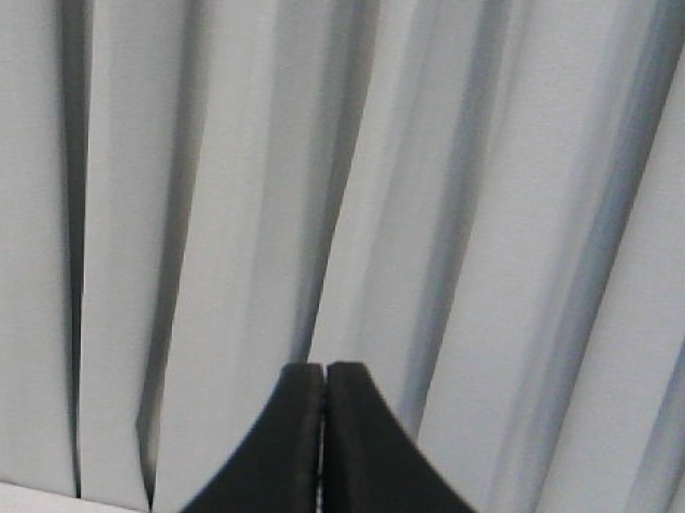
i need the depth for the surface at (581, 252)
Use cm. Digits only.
60
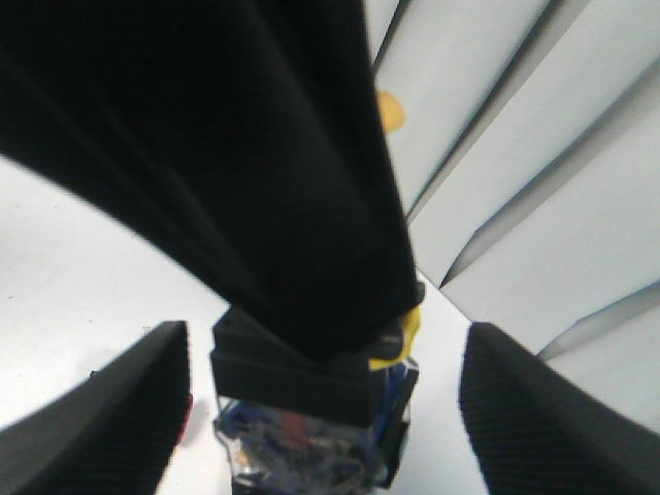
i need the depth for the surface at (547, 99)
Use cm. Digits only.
41
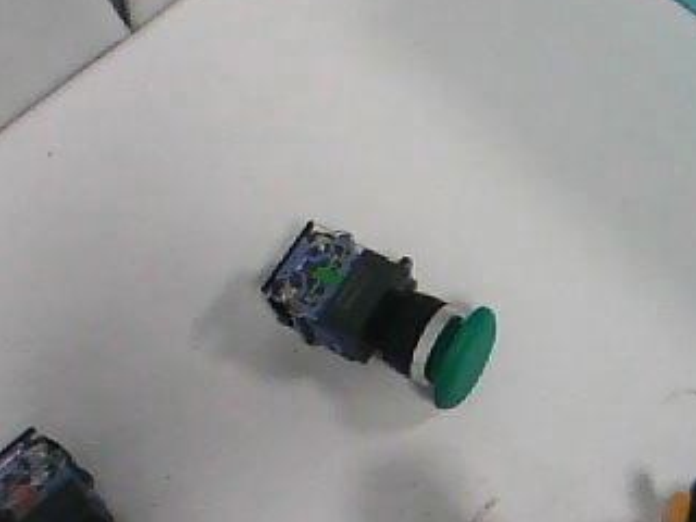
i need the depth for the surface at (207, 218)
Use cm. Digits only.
43
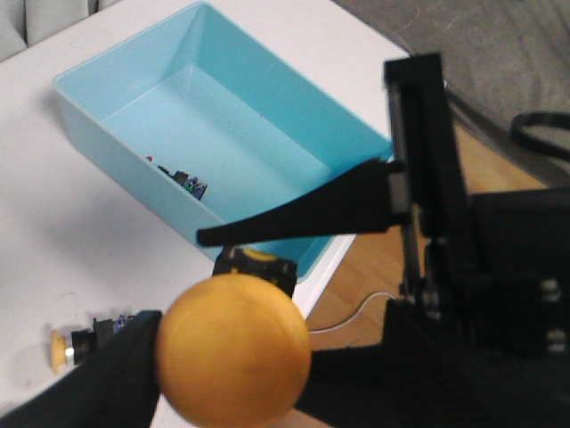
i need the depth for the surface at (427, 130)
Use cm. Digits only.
15
